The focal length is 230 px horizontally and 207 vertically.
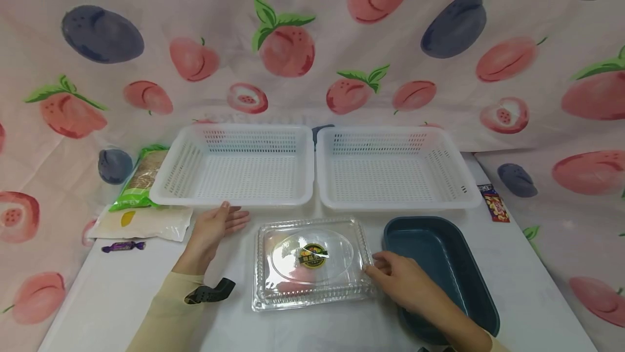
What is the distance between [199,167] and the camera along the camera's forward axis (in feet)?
2.13

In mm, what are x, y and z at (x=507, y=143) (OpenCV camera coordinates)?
(484, -92, 579)

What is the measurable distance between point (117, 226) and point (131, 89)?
34.5cm

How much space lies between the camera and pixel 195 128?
631 mm

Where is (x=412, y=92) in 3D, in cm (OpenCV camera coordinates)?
(23.4, -21.6, 54.0)

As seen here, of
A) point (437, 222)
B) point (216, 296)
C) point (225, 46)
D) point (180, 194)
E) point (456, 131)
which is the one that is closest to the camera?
point (216, 296)

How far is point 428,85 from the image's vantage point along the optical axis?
0.52 m

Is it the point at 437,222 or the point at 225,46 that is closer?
the point at 225,46

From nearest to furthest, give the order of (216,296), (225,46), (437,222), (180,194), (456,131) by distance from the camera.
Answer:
(216,296)
(225,46)
(437,222)
(180,194)
(456,131)

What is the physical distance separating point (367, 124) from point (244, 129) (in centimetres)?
33.5

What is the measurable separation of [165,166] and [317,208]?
37.8 centimetres

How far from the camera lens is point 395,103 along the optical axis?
0.57 m

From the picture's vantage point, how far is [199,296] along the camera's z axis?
1.277ft

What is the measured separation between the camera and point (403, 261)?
370 mm

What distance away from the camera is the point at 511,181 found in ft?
1.90

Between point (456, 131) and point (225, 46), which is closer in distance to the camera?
point (225, 46)

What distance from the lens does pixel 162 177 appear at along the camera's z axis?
0.53m

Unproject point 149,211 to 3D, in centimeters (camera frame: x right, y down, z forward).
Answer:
(-39.2, 9.2, 57.0)

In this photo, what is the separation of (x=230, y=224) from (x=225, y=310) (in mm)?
184

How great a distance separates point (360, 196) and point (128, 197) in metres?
0.58

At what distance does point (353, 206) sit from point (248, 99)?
1.268ft

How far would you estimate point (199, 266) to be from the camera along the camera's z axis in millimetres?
397
